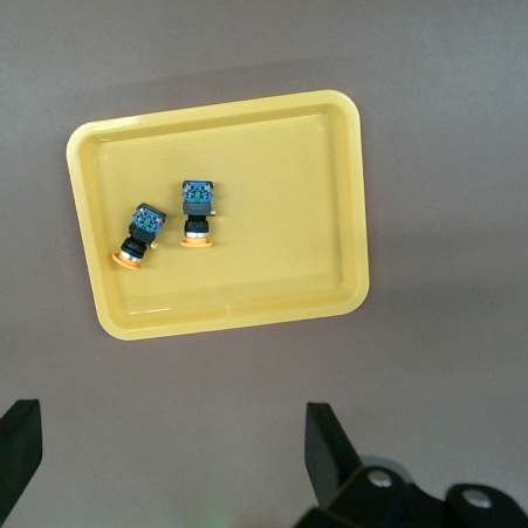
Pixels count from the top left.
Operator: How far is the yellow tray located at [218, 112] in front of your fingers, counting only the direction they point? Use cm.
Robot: Estimated 36.8 cm.
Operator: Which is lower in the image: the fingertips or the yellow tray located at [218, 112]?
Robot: In the image, the fingertips appear lower than the yellow tray located at [218, 112].
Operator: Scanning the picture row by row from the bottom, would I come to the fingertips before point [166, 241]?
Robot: Yes.
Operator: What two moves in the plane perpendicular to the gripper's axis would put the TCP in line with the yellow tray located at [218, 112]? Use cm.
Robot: Shift 2.5 cm right and 17.1 cm up.
